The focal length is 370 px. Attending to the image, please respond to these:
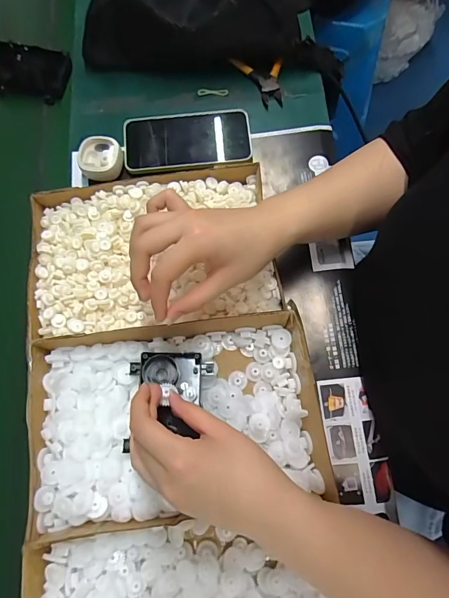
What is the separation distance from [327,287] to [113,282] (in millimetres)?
236

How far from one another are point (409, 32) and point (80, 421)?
1427 mm

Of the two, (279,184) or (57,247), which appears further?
(279,184)

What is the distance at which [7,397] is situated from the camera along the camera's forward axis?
2.272 feet

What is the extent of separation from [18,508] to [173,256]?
640 millimetres

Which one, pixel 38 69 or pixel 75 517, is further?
pixel 38 69

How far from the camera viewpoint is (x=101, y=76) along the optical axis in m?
0.508

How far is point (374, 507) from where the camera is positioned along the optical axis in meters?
0.362

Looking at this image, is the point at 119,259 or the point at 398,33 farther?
the point at 398,33

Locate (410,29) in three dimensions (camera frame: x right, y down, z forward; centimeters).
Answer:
(57.8, -83.6, 116.3)

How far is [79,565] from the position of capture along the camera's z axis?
32.9cm

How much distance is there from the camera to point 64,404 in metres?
0.363

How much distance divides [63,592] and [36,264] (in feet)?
0.991

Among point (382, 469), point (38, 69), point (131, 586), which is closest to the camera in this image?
point (131, 586)

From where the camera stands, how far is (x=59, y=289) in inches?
15.20

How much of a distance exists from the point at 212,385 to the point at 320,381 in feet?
0.378

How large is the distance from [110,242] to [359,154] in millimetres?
273

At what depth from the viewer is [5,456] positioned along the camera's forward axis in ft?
2.236

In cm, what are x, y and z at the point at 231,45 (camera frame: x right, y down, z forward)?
(0.8, -31.5, 46.6)

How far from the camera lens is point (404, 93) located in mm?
1348

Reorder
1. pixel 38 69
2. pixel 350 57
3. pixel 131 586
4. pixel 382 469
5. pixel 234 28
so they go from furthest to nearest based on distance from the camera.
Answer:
1. pixel 350 57
2. pixel 38 69
3. pixel 234 28
4. pixel 382 469
5. pixel 131 586

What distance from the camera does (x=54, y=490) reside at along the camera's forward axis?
34.4 cm

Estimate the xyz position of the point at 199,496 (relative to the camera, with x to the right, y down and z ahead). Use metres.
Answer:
(-0.018, 0.141, 0.267)
